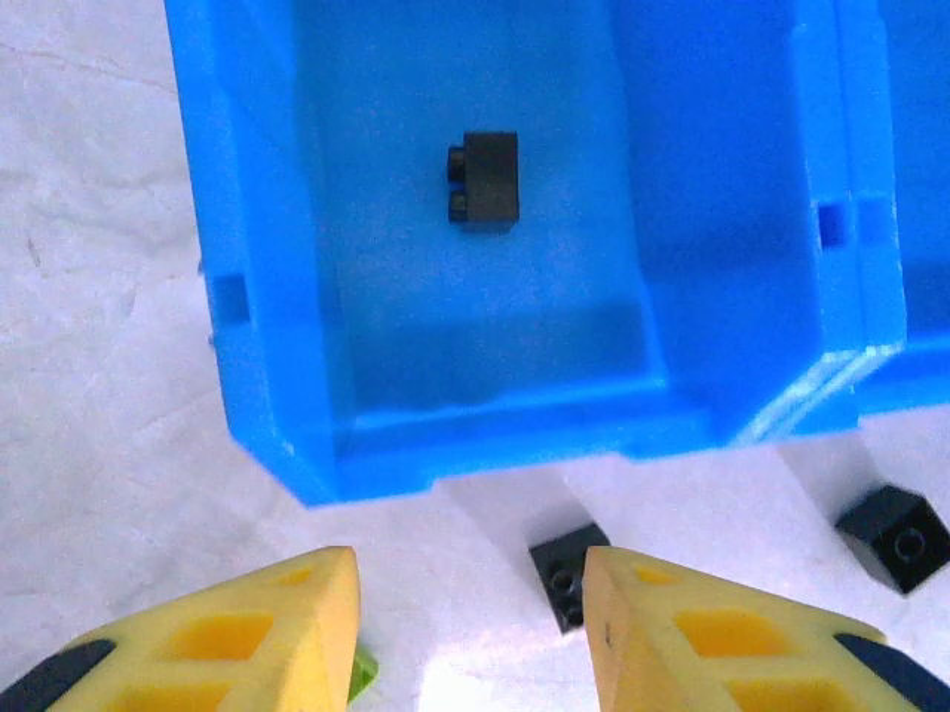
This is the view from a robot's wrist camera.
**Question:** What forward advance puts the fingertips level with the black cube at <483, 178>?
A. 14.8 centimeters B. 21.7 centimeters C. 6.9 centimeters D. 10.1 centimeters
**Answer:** A. 14.8 centimeters

